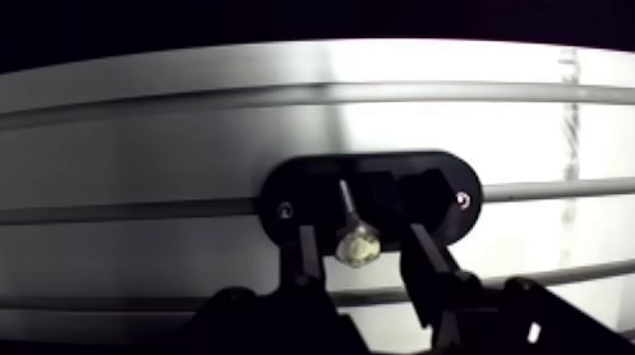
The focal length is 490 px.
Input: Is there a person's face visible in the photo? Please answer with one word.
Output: No
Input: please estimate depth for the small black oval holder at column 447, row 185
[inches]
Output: 8.5 in
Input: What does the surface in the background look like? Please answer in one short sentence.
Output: It is a pale, slightly curved surface with several horizontal ridges running across it.
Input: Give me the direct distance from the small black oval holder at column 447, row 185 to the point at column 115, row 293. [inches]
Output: 6.7 in
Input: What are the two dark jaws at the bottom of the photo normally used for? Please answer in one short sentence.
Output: They are normally used for grasping and holding objects.
